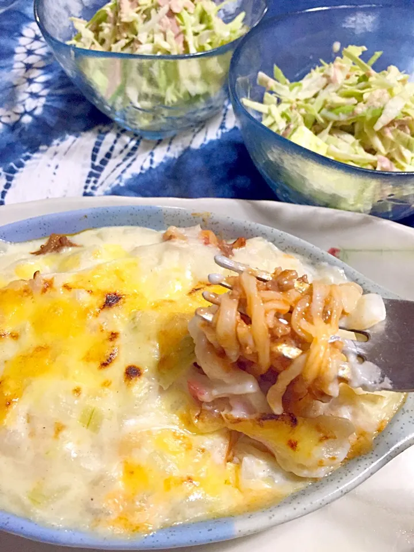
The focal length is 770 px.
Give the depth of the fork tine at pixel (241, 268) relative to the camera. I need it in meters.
0.229m
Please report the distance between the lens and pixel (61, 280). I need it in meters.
0.244m
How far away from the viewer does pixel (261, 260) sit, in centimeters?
26.6cm
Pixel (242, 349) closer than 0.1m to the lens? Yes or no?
no
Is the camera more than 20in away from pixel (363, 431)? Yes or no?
no
